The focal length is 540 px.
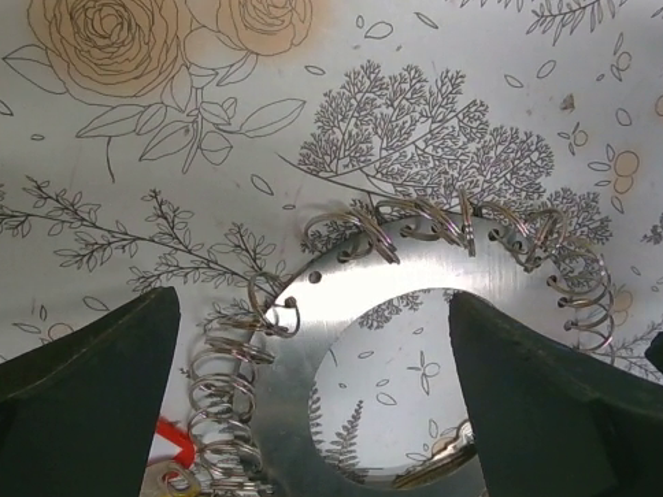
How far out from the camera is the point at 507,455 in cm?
10.5

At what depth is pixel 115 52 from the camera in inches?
5.45

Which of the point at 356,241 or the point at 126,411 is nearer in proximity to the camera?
the point at 126,411

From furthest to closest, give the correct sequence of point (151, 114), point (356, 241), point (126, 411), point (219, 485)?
point (219, 485), point (356, 241), point (151, 114), point (126, 411)

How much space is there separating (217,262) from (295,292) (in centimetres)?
2.8

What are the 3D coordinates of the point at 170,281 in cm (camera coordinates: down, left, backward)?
(1.0, 5.0, -16.6)

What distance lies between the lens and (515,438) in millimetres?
101

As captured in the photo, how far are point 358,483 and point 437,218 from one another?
0.368 ft

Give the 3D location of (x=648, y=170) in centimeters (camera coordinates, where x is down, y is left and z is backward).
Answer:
(-2.9, -11.9, -20.3)

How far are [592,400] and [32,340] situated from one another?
15.4 cm

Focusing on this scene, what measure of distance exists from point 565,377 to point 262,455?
0.462 feet

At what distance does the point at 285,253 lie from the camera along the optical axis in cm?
17.4

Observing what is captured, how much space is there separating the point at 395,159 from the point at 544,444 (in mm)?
104

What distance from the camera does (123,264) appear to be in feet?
0.525

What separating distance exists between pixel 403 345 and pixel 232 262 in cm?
7.3

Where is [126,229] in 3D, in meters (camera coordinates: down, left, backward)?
(-0.006, 0.060, -0.156)

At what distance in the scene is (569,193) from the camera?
0.196 meters

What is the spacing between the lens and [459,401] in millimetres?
219

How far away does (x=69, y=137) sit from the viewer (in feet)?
0.469

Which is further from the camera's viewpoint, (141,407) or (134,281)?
(134,281)

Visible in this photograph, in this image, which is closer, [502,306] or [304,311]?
[304,311]

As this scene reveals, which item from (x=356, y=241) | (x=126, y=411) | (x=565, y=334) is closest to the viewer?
(x=126, y=411)

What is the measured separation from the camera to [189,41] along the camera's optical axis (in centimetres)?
14.3
